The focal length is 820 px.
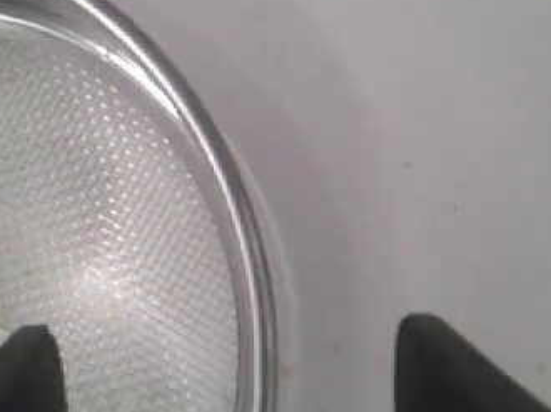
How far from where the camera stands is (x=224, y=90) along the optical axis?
8.58 inches

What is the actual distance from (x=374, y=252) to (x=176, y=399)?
0.06 metres

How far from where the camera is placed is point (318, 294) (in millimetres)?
207

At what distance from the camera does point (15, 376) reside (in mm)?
102

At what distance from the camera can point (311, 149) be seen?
213 millimetres

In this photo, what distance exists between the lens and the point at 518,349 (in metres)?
0.20

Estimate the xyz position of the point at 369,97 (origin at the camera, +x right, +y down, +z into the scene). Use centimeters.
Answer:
(2.4, -2.8, 21.4)

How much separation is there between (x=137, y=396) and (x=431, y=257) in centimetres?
8.0

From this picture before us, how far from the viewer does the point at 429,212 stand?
208 mm

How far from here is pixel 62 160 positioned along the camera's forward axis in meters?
0.21

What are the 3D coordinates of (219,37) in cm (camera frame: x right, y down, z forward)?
(-1.5, -4.5, 22.0)

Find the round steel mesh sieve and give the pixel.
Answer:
[112, 194]

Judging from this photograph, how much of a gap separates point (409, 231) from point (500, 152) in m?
0.03

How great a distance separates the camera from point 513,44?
0.21 m

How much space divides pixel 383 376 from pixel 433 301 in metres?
0.10
